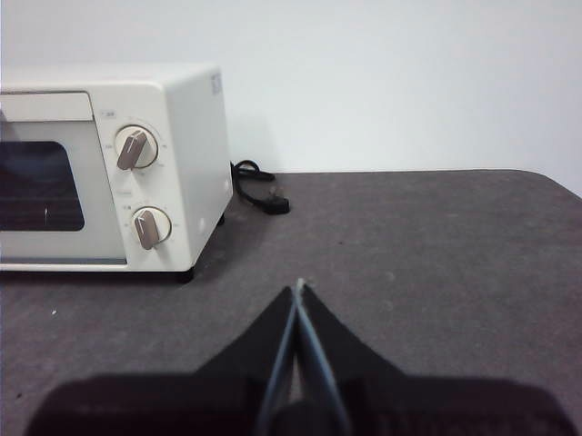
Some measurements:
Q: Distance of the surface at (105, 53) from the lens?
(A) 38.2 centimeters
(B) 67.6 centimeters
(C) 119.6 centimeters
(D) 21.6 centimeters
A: (B) 67.6 centimeters
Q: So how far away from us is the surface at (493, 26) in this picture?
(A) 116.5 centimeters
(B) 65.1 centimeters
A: (B) 65.1 centimeters
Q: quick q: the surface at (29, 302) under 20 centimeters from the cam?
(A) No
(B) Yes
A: (A) No
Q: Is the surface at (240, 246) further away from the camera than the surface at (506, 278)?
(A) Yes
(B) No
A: (A) Yes
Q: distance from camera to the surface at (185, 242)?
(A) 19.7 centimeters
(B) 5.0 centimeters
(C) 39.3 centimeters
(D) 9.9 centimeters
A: (C) 39.3 centimeters
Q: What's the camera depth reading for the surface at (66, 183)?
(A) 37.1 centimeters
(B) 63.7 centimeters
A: (A) 37.1 centimeters
